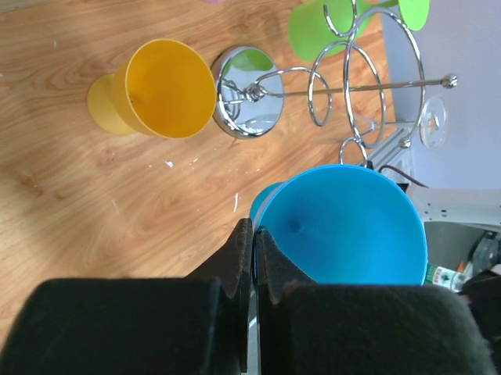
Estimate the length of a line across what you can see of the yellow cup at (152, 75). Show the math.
Real span ≈ 7.8 cm
Endpoints: (149, 134), (155, 40)
Span in pixels = √((155 − 149)² + (134 − 40)²) = 94 px
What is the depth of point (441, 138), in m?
0.392
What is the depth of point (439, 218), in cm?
56.9
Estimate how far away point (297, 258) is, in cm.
18.2
